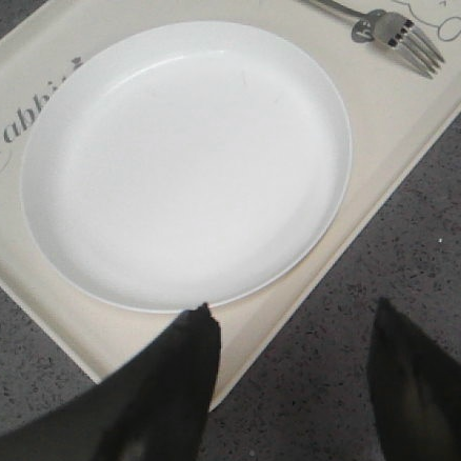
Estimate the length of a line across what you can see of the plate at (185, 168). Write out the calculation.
Actual size ≈ 18.4 cm
Edges: (22, 191), (350, 140)
Size in pixels = √((350 − 22)² + (191 − 140)²) = 332 px
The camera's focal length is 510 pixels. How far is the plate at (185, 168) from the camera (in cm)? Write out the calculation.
Distance from the camera = focal length × actual size / size in pixels = 510 × 18.4 / 332 = 28.3 cm
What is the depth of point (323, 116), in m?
0.304
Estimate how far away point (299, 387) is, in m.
0.251
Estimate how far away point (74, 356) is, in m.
0.257
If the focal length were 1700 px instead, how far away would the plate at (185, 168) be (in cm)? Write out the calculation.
Distance from the camera = focal length × actual size / size in pixels = 1700 × 18.4 / 332 = 94.2 cm
